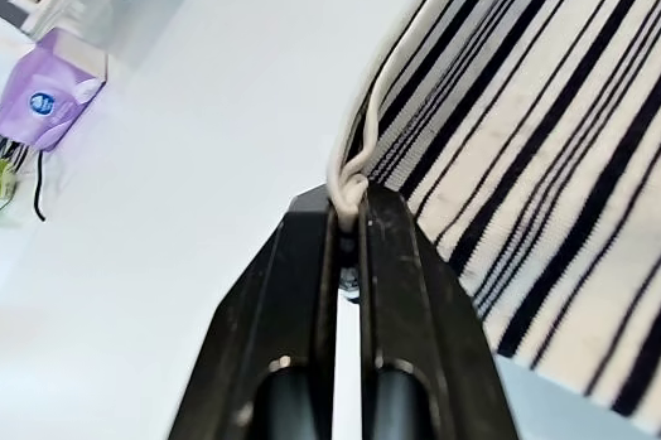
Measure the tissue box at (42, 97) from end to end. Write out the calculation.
Physical span ≈ 14.7 cm
Edge pixels: (10, 139), (84, 43)
Apparent span = √((84 - 10)² + (139 - 43)²) = 121 px
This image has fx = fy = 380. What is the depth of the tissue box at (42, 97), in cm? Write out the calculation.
Distance from the camera = focal length · physical span / apparent span = 380 · 14.7 / 121 = 46.2 cm
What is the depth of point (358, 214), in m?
0.079
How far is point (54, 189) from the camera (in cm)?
47.8
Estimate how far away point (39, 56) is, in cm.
44.7
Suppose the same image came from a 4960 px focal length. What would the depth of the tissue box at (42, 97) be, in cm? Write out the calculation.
Distance from the camera = focal length · physical span / apparent span = 4960 · 14.7 / 121 = 602.6 cm
